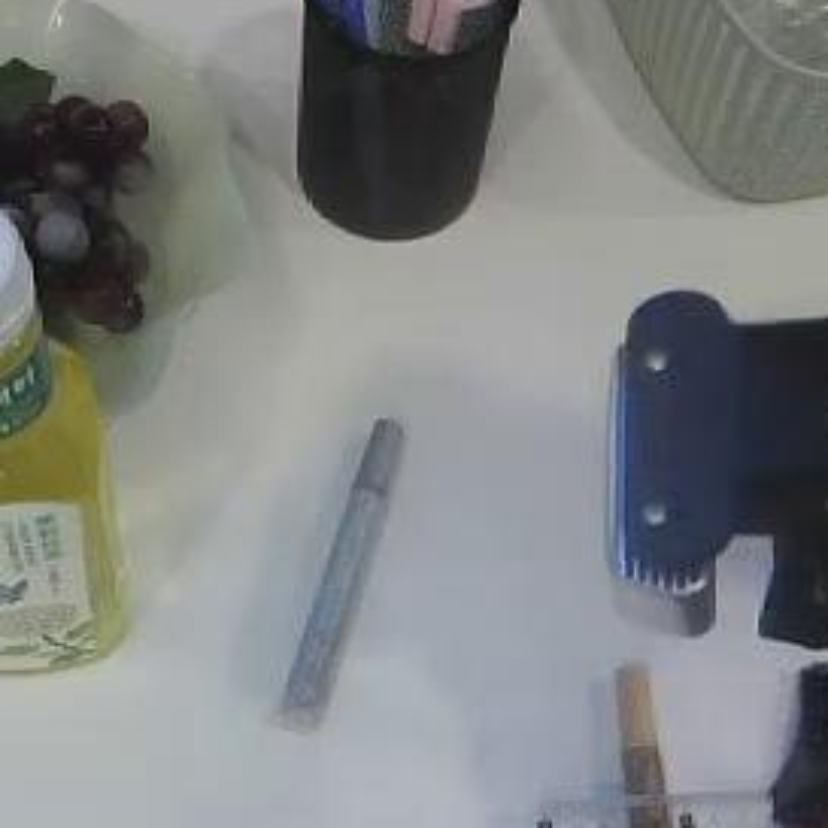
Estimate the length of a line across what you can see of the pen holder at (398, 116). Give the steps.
True size ≈ 7.5 cm
Edges: (302, 84), (494, 115)
Size in pixels = √((494 − 302)² + (115 − 84)²) = 194 px
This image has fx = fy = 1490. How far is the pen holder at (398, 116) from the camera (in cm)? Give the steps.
Depth = focal length × true size ÷ size in pixels = 1490 × 7.5 ÷ 194 = 57.6 cm
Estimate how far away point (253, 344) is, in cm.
60.0
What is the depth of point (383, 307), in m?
0.61
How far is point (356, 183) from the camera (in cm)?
60.2
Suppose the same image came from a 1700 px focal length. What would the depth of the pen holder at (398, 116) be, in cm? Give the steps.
Depth = focal length × true size ÷ size in pixels = 1700 × 7.5 ÷ 194 = 65.7 cm
